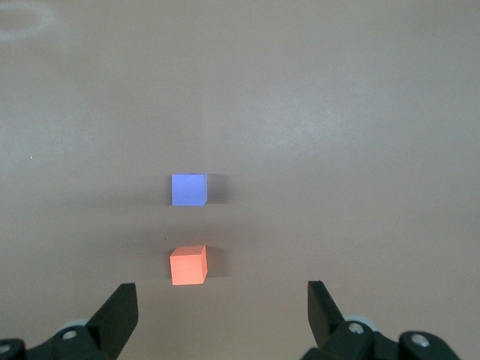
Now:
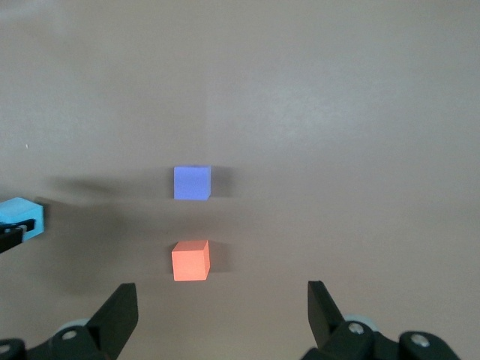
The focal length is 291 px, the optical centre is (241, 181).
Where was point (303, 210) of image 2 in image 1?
[296, 214]
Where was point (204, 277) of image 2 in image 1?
[201, 281]
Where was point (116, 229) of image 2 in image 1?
[116, 235]
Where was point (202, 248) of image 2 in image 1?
[200, 253]
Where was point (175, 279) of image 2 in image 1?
[174, 283]
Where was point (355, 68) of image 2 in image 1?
[341, 80]
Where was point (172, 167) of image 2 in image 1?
[170, 175]
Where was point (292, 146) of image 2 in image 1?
[284, 154]
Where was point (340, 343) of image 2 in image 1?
on the gripper
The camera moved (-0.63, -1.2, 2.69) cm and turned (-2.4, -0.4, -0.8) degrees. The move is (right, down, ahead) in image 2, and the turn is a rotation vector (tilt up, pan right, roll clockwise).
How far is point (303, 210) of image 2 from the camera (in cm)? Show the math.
Same point in image 1: (296, 214)
Lens distortion: small
Without the rotation = (296, 214) rotated by (2.4, 0.4, 0.8) degrees = (298, 203)
Disparity in y = 203 - 210 = -7 px, too small to triangulate
Estimated depth ≈ 59.2 cm
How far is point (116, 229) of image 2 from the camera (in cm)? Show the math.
Same point in image 1: (116, 235)
Lens distortion: small
Without the rotation = (116, 235) rotated by (2.4, 0.4, 0.8) degrees = (119, 221)
Disparity in y = 221 - 229 = -8 px, too small to triangulate
Estimated depth ≈ 60.9 cm
